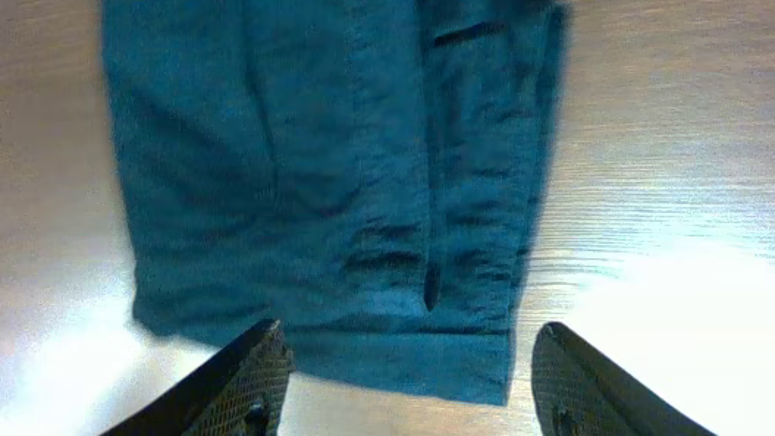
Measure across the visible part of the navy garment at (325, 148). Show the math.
Actual size ≈ 30.8 cm
Edge pixels: (114, 124), (543, 173)
Apparent size = √((543 - 114)² + (173 - 124)²) = 432 px
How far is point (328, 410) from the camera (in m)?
0.379
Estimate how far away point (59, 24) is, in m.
0.345
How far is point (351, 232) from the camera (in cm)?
32.7
